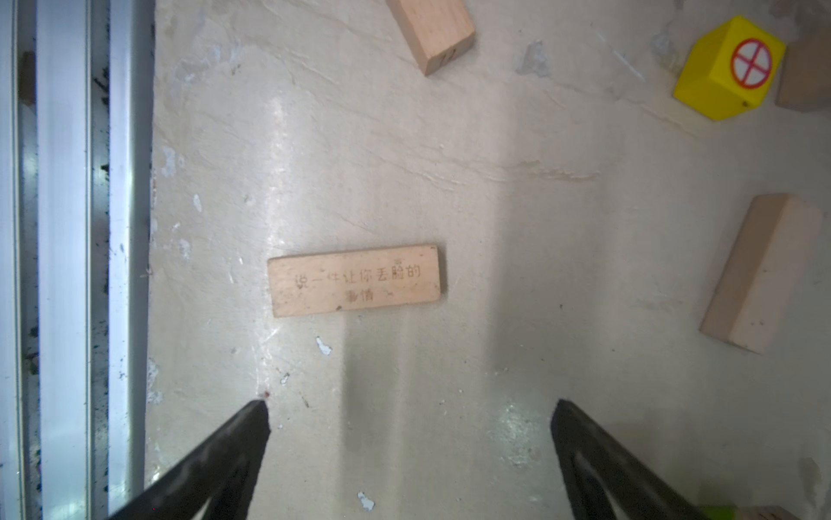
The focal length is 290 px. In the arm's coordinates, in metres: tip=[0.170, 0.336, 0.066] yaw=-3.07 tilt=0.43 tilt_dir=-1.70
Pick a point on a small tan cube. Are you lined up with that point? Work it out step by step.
Small tan cube: pixel (434, 22)
Where the gripper would land: (397, 356)
Offset right in the image ≈ 0.014 m
Offset up in the image ≈ 0.143 m
Image right, in the arm's axes = (cos(yaw), sin(yaw)) = (cos(-3.07), sin(-3.07)) = (-0.997, -0.072)
Image up, in the arm's axes = (-sin(yaw), cos(yaw)) = (0.072, -0.997)
Move = offset right · image right + offset up · image up = 0.014 · (-0.997, -0.072) + 0.143 · (0.072, -0.997) = (-0.004, -0.144) m
Target = tip + move = (0.170, 0.336) + (-0.004, -0.144) = (0.166, 0.192) m
Length of the move = √((-0.004)² + (-0.144)²) = 0.144 m
Lined up (within 0.02 m)? 0.144 ≥ 0.02, so no
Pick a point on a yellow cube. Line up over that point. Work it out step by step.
Yellow cube: pixel (734, 60)
Where the gripper would land: (397, 356)
Offset right in the image ≈ 0.151 m
Offset up in the image ≈ 0.132 m
Image right, in the arm's axes = (cos(yaw), sin(yaw)) = (cos(-3.07), sin(-3.07)) = (-0.997, -0.072)
Image up, in the arm's axes = (-sin(yaw), cos(yaw)) = (0.072, -0.997)
Move = offset right · image right + offset up · image up = 0.151 · (-0.997, -0.072) + 0.132 · (0.072, -0.997) = (-0.141, -0.142) m
Target = tip + move = (0.170, 0.336) + (-0.141, -0.142) = (0.029, 0.194) m
Length of the move = √((-0.141)² + (-0.142)²) = 0.200 m
Lined up before the move (within 0.02 m)? 0.200 ≥ 0.02, so no
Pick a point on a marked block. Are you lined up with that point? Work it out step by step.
Marked block: pixel (333, 282)
Where the gripper would land: (397, 356)
Offset right in the image ≈ -0.029 m
Offset up in the image ≈ 0.038 m
Image right, in the arm's axes = (cos(yaw), sin(yaw)) = (cos(-3.07), sin(-3.07)) = (-0.997, -0.072)
Image up, in the arm's axes = (-sin(yaw), cos(yaw)) = (0.072, -0.997)
Move = offset right · image right + offset up · image up = -0.029 · (-0.997, -0.072) + 0.038 · (0.072, -0.997) = (0.032, -0.036) m
Target = tip + move = (0.170, 0.336) + (0.032, -0.036) = (0.202, 0.300) m
Length of the move = √(0.032² + (-0.036)²) = 0.048 m
Lined up (within 0.02 m)? 0.048 ≥ 0.02, so no
